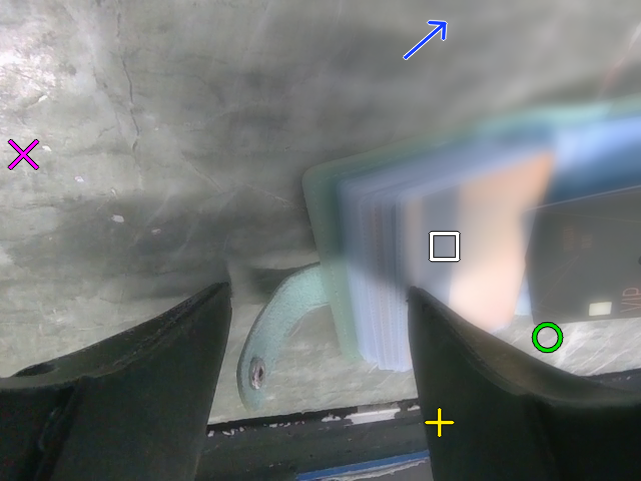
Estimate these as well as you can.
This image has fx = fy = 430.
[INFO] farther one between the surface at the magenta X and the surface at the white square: The surface at the white square.
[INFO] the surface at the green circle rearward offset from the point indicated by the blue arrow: 12.6 centimeters.
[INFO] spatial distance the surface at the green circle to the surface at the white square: 14.6 centimeters.
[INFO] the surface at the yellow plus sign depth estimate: 10.3 centimeters.
